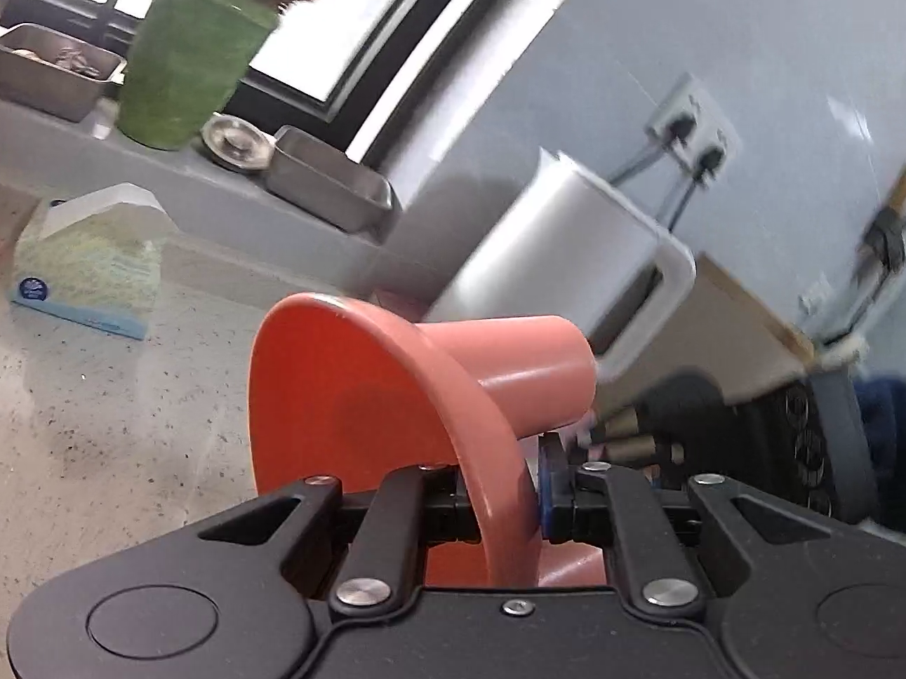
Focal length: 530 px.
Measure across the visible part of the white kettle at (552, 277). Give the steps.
Real size ≈ 19.7 cm
Opposite edges: (489, 232), (647, 344)
Apparent size = √((647 - 489)² + (344 - 232)²) = 194 px
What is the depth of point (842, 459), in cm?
22.2
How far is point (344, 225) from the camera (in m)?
0.505
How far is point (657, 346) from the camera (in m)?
0.692
